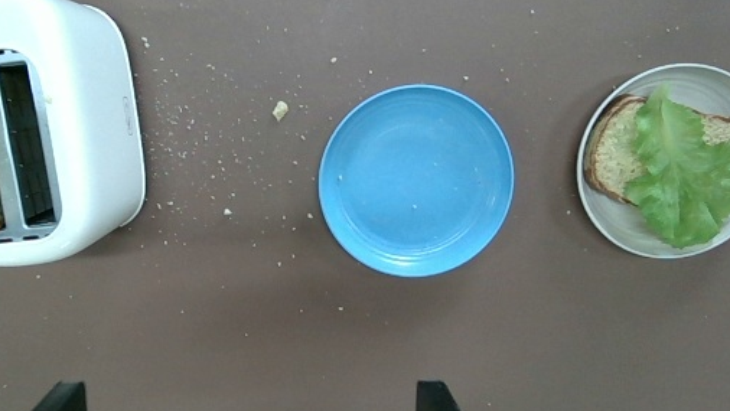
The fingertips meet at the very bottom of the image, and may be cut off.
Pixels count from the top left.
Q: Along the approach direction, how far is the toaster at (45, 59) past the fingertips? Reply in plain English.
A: For the fingertips to be even with the toaster at (45, 59), the arm must advance 26.8 cm.
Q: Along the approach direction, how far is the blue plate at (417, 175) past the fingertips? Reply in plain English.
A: For the fingertips to be even with the blue plate at (417, 175), the arm must advance 42.0 cm.
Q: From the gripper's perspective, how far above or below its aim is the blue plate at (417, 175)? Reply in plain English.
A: Viewed through the wrist-mounted camera, the blue plate at (417, 175) is displaced vertically from the gripper's boresight by 3.3 cm up.
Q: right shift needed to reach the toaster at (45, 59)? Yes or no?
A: No.
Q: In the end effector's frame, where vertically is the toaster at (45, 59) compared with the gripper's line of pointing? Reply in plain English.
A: Seen from the wrist camera, the toaster at (45, 59) sits off the gripper axis vertically, at 13.2 cm up.
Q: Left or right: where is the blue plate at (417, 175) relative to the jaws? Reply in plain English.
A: To grasp the blue plate at (417, 175), the jaws have to slide right.
